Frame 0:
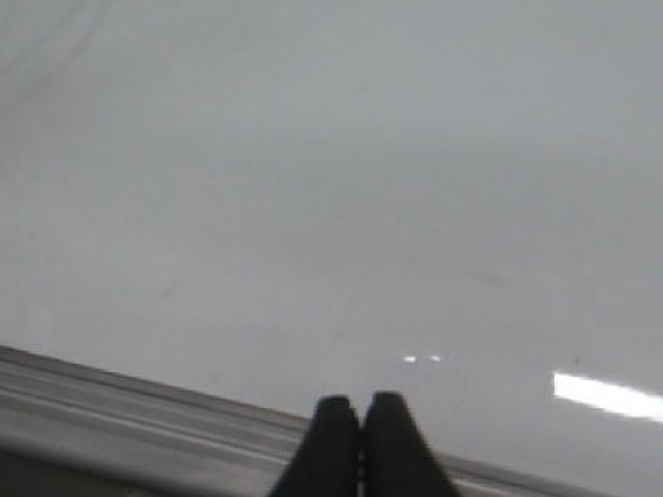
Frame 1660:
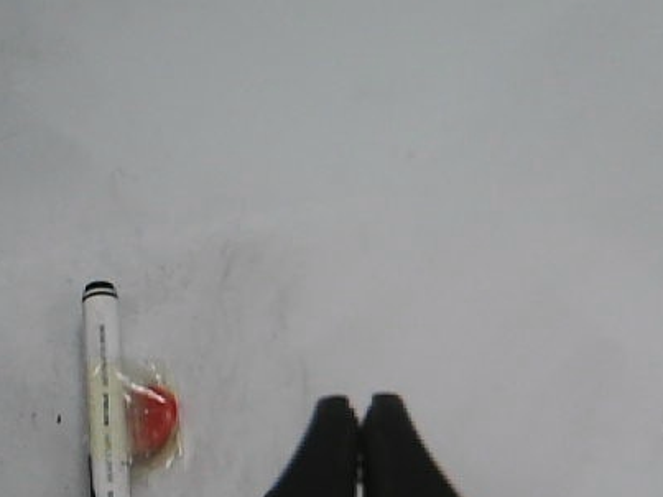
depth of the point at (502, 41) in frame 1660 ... 38.8 cm
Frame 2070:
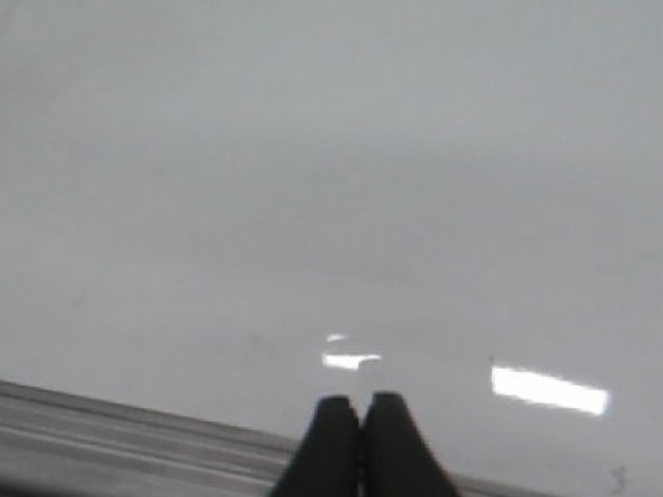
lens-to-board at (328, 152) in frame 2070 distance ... 17.1 cm
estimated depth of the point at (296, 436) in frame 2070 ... 16.2 cm
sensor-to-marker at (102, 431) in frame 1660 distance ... 32.8 cm
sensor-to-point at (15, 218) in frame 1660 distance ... 42.9 cm
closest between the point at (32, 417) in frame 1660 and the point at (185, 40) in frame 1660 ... The point at (32, 417) in frame 1660
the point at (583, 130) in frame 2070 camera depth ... 16.4 cm
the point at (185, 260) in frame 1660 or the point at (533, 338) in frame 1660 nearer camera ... The point at (533, 338) in frame 1660
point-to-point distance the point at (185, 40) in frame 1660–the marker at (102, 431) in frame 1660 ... 23.7 cm
